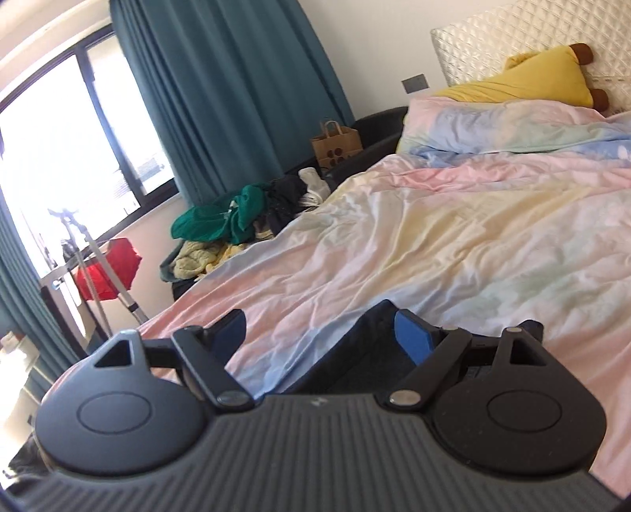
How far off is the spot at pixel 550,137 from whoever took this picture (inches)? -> The spot at pixel 550,137 sits about 20.7 in away.
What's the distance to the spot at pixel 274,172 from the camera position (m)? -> Looks like 1.783 m.
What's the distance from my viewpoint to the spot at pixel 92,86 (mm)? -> It's 1300 mm away.
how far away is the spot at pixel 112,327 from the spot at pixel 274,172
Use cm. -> Somewhere around 148.9 cm.
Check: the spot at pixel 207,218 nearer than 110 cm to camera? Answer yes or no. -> no
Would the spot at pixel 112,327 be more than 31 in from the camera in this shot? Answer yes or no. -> yes
